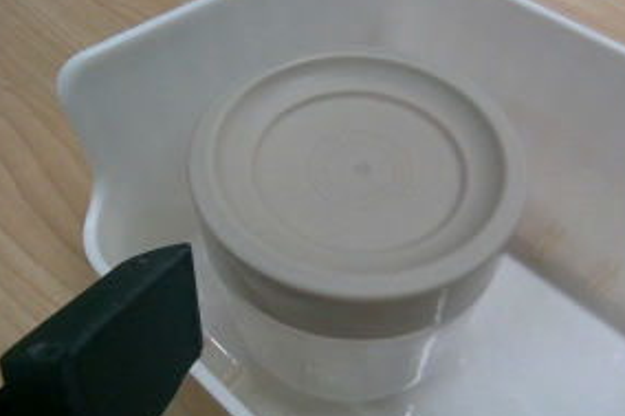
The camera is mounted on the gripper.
Tell me how wide the lid seen at 357,166 is.
=> 74 millimeters
